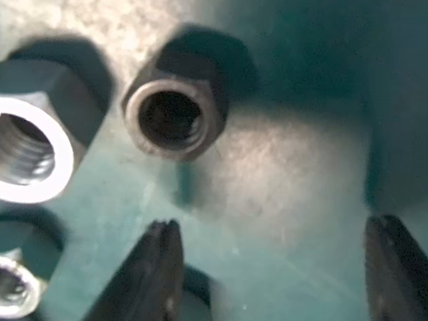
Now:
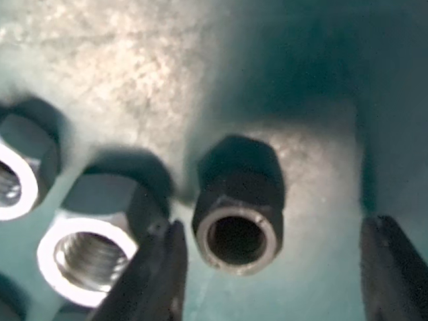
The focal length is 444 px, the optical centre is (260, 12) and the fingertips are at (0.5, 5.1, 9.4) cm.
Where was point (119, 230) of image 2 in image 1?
[41, 111]
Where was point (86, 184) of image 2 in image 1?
[6, 68]
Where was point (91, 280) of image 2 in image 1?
[12, 172]
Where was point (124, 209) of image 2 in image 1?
[47, 90]
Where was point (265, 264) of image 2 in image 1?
[206, 146]
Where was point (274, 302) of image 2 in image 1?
[225, 201]
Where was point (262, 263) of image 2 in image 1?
[202, 144]
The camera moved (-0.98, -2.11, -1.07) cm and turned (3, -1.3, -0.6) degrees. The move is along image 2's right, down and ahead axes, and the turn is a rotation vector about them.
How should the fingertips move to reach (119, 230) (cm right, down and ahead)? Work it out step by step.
Match in image 1: (41, 111)
Lens distortion: small, but non-square pixels can throw off triangulation
Estimated depth ≈ 9.0 cm
Right of the camera ≈ -2.9 cm
Down from the camera ≈ 4.2 cm
Offset = (right, down, depth) − fingertips = (-2.9, 4.2, 9.0) − (0.5, 5.1, 9.4) = (-3.4, -0.9, -0.4) cm
Between the fingers? maybe
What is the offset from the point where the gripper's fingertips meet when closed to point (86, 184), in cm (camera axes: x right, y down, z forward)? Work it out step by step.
Match in image 1: (6, 68)
Lens distortion: small, but non-square pixels can throw off triangulation
Estimated depth ≈ 9.8 cm
Right of the camera ≈ -3.8 cm
Down from the camera ≈ 3.6 cm
Offset = (right, down, depth) − fingertips = (-3.8, 3.6, 9.8) − (0.5, 5.1, 9.4) = (-4.3, -1.5, 0.4) cm
Between the fingers? maybe
